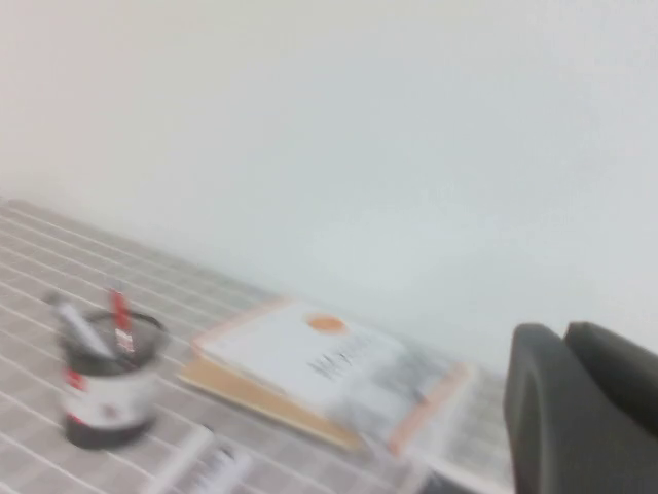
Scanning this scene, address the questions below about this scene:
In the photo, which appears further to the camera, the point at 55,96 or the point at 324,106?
the point at 55,96

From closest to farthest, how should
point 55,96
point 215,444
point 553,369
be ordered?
point 553,369
point 215,444
point 55,96

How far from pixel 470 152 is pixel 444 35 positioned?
12.1cm

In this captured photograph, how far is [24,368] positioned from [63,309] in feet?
0.428

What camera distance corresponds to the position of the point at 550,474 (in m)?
0.061

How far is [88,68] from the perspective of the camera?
0.887m

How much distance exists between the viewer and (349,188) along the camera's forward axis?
0.743 metres

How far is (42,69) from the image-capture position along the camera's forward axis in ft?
3.055

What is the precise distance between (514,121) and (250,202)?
1.166ft

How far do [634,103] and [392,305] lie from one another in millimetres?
339

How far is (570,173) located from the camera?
24.07 inches

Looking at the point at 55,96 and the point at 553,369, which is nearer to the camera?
the point at 553,369

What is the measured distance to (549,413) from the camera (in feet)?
0.256

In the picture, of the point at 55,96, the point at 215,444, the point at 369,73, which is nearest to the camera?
the point at 215,444

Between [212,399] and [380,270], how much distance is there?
10.12 inches

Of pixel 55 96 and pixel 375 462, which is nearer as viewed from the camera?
pixel 375 462

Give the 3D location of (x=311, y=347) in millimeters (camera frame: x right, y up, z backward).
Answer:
(-11, -102, -675)

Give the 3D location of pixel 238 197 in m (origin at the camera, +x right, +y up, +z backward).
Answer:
(-0.111, 0.076, -0.830)

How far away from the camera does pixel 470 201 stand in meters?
0.670

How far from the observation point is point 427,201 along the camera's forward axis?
69.5cm

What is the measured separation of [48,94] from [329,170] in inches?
18.93

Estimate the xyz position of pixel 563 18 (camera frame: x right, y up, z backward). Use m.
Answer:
(0.222, 0.216, -0.574)

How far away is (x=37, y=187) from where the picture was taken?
101.2 cm
